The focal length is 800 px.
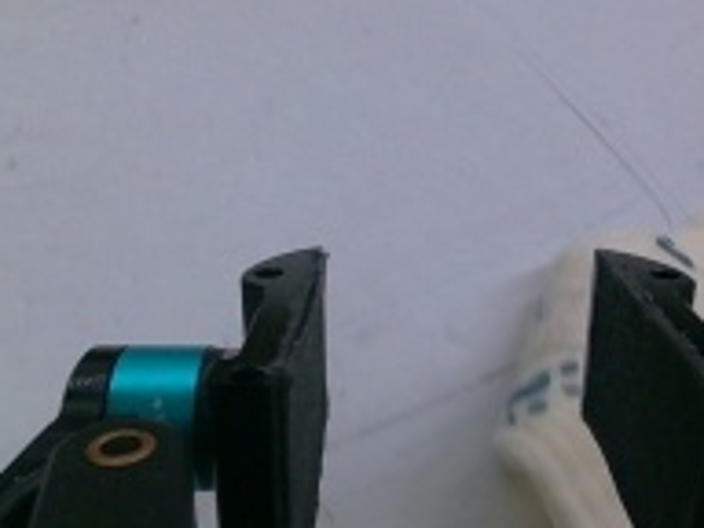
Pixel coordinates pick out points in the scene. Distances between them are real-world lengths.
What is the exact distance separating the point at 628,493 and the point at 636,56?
0.657 feet

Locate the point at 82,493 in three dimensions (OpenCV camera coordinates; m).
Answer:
(-0.021, 0.018, 0.064)

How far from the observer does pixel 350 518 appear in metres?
0.15

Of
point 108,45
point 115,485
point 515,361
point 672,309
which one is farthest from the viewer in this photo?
point 108,45

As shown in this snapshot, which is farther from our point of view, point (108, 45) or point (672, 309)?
point (108, 45)

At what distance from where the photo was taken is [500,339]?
0.18 m

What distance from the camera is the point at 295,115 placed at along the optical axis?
213 millimetres

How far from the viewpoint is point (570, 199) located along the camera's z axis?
20.9 centimetres

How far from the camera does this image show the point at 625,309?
92 mm

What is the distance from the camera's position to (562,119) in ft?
0.75

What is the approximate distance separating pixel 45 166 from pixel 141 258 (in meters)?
0.04

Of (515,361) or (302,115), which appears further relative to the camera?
(302,115)

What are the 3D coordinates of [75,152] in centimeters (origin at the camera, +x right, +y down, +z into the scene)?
(-6.6, -2.7, 19.4)

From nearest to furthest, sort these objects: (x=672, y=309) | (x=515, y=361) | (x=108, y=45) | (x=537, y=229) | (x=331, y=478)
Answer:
(x=672, y=309)
(x=331, y=478)
(x=515, y=361)
(x=537, y=229)
(x=108, y=45)

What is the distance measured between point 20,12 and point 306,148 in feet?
0.30

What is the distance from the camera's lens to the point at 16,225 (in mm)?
177

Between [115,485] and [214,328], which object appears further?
[214,328]

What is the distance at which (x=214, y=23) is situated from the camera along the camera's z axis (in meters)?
0.23

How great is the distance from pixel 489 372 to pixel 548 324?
2.0 cm

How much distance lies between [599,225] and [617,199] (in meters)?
0.01

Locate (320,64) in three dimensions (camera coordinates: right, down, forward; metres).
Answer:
(-0.009, -0.057, 0.228)

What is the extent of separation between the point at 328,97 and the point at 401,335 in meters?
0.08

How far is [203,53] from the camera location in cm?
22.4
